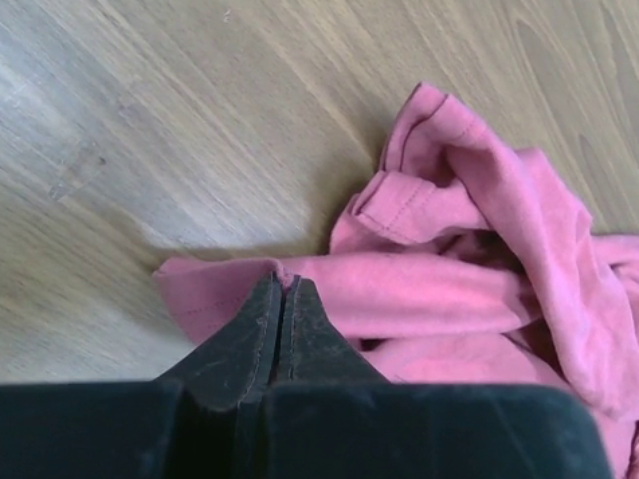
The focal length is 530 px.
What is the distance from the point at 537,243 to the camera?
238mm

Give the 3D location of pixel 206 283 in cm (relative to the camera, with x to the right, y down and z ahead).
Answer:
(-4.0, 1.5, 18.3)

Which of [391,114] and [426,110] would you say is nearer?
[426,110]

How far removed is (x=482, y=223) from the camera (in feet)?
0.78

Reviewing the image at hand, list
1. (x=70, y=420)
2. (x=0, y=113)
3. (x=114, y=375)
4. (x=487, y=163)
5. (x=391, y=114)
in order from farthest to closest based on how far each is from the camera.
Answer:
(x=391, y=114)
(x=487, y=163)
(x=114, y=375)
(x=0, y=113)
(x=70, y=420)

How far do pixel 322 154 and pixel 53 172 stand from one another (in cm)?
10.9

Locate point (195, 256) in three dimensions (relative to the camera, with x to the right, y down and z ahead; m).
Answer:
(-0.048, 0.007, 0.203)

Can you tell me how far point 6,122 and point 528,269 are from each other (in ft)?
0.73

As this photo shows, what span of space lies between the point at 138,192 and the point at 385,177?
98 millimetres

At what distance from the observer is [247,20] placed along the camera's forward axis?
20.4cm

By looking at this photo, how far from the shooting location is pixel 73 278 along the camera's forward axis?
0.588ft

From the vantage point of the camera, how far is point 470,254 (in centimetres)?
26.6

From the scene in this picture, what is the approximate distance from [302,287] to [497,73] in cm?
21.7

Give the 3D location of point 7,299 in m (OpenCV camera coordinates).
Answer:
(-0.102, 0.020, 0.168)

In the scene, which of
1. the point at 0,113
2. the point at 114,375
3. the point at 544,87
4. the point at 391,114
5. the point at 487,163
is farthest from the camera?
the point at 544,87

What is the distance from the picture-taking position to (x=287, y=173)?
222mm

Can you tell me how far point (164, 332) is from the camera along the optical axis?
0.20 m

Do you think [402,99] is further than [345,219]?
Yes

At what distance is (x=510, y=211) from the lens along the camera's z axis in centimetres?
22.6

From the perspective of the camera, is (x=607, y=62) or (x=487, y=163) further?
(x=607, y=62)

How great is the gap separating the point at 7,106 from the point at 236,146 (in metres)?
0.08

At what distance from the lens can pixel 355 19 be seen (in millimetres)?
233
